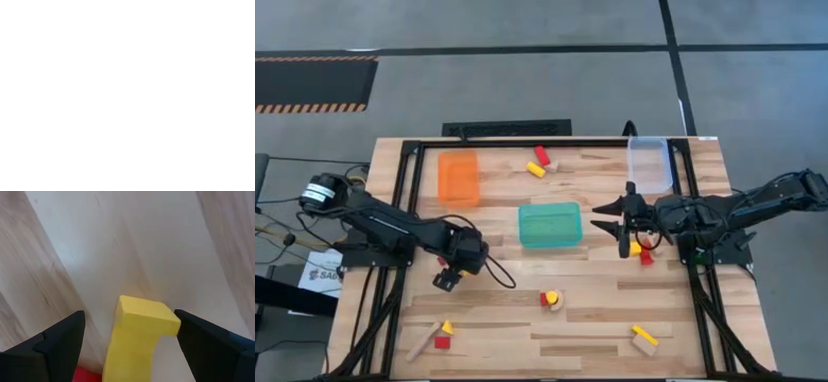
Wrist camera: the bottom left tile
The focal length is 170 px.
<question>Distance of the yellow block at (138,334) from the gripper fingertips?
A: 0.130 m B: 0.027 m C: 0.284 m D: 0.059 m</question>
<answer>B</answer>
